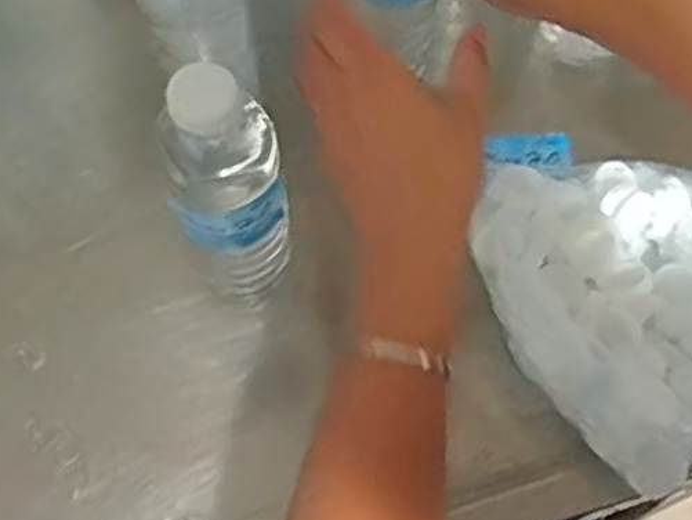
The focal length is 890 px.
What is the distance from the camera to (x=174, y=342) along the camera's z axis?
21.61 inches

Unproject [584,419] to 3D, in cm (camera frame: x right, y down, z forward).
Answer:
(13.3, 8.8, 49.0)

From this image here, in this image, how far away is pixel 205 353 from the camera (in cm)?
54.6

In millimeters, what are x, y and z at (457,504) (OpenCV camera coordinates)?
(66, 142, 519)

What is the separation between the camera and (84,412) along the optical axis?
1.763 feet

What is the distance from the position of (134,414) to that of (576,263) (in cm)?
28.0

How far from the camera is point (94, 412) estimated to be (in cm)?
53.8

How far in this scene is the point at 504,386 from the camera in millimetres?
562

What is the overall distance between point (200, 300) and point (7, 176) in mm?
205

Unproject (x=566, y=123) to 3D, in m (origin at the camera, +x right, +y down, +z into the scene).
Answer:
(0.162, -0.099, 0.643)

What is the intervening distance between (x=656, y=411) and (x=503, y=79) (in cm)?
28.2

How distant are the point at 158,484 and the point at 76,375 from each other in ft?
0.277

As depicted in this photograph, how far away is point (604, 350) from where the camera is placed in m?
0.478

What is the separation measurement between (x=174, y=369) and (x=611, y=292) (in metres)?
0.266

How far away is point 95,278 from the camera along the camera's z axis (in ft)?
1.853

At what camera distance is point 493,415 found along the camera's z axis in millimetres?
555

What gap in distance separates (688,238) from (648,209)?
0.030 m

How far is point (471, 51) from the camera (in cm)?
65.1
